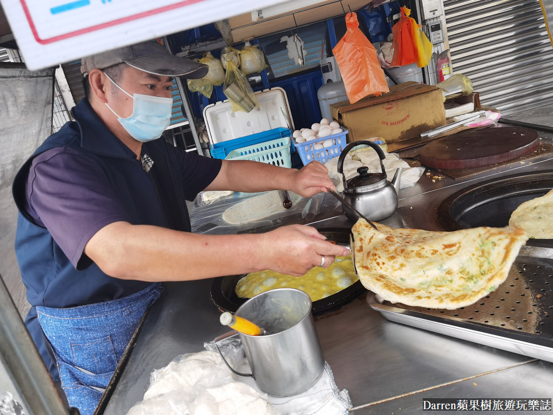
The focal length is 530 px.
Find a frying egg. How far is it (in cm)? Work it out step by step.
Pixel: (304, 282)
Endpoints: (235, 288), (356, 275)
Apparent span = sqrt((356 - 235)^2 + (288 - 275)^2) = 122 px
Actual span: about 26.7 cm
Depth = focal length * actual span / apparent span = 530 * 26.7 / 122 = 116.0 cm
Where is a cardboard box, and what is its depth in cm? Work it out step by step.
Pixel: (393, 113)
Endpoints: (338, 121), (443, 105)
Apparent span = sqrt((443 - 338)^2 + (121 - 105)^2) = 106 px
Actual span: about 38.6 cm
Depth = focal length * actual span / apparent span = 530 * 38.6 / 106 = 193.0 cm
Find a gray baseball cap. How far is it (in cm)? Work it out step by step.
Pixel: (146, 61)
Endpoints: (83, 58), (208, 67)
Apparent span = sqrt((208 - 83)^2 + (67 - 58)^2) = 125 px
Actual span: about 26.0 cm
Depth = focal length * actual span / apparent span = 530 * 26.0 / 125 = 110.2 cm
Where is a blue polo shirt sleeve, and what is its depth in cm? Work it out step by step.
Pixel: (71, 199)
Endpoints: (47, 152), (91, 236)
Apparent span = sqrt((91 - 47)^2 + (236 - 152)^2) = 95 px
Actual span: about 17.7 cm
Depth = focal length * actual span / apparent span = 530 * 17.7 / 95 = 98.7 cm
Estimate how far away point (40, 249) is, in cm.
114.2
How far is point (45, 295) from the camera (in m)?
1.163
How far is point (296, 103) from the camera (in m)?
2.551
